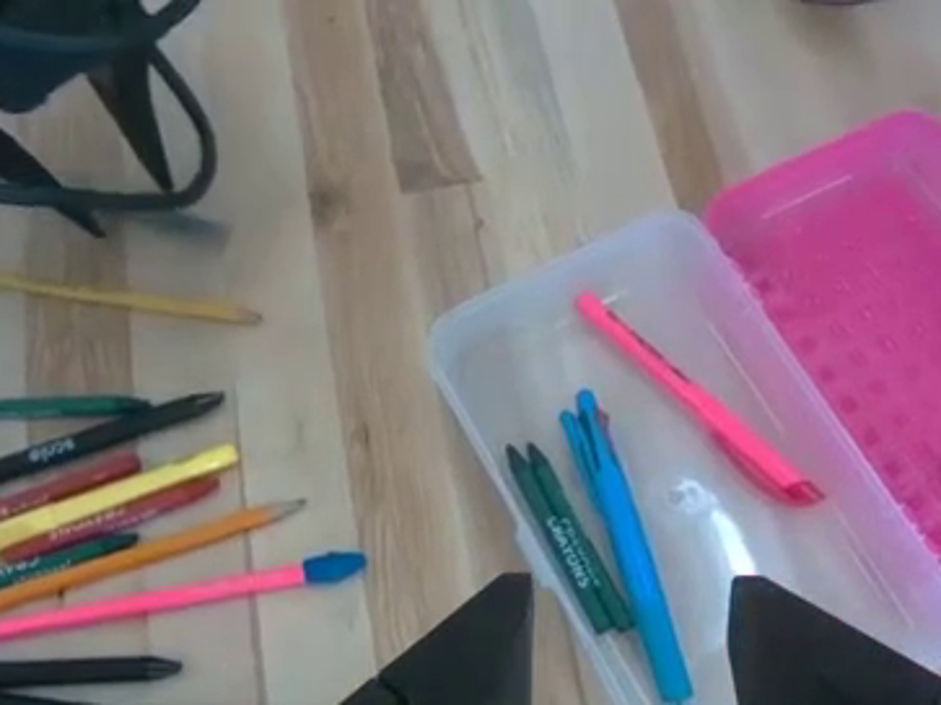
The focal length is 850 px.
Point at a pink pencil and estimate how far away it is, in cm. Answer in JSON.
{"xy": [330, 568], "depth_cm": 34.0}
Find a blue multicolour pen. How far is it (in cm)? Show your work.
Location: (584, 426)
Edge pixels: (576, 401), (684, 701)
Apparent size = sqrt((684 - 576)^2 + (701 - 401)^2) = 319 px
Real size: about 13.1 cm
Distance from the camera = focal length * real size / apparent size = 850 * 13.1 / 319 = 34.9 cm
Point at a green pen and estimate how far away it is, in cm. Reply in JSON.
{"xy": [1, 576], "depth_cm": 33.6}
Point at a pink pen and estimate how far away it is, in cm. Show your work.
Location: (755, 457)
Edge pixels: (575, 300), (810, 504)
Apparent size = sqrt((810 - 575)^2 + (504 - 300)^2) = 311 px
Real size: about 13.5 cm
Distance from the camera = focal length * real size / apparent size = 850 * 13.5 / 311 = 36.9 cm
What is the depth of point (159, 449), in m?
0.361
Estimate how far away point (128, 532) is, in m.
0.347
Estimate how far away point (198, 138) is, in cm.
41.5
